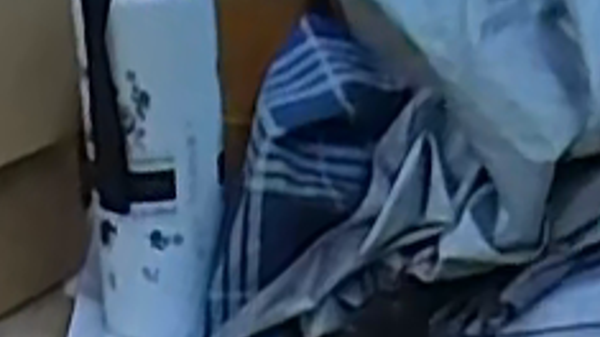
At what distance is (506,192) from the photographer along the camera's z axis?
75.5 cm

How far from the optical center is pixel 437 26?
75.5cm

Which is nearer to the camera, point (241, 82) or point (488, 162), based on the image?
point (488, 162)

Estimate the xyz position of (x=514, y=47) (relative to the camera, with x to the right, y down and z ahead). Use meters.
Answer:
(0.108, -0.061, 0.729)

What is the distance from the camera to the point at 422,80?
79.8 centimetres

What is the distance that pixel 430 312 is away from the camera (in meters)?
0.722

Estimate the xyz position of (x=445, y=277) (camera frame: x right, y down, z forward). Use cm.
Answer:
(7.3, 5.5, 72.9)

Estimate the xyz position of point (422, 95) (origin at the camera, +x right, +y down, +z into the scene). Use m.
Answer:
(0.067, -0.040, 0.791)

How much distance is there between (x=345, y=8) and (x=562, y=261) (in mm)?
179

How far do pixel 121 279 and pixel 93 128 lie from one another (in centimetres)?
8.8

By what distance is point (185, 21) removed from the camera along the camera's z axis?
2.459 feet

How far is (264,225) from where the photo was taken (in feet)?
2.436

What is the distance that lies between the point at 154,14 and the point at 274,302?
0.528ft

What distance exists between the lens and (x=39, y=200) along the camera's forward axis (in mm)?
797

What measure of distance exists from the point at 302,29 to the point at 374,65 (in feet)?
0.157

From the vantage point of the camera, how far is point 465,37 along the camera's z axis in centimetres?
74.7

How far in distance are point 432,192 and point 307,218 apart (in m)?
0.067

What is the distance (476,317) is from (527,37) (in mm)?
145

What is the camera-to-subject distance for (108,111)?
75.0 cm

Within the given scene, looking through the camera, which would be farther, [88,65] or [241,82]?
[241,82]
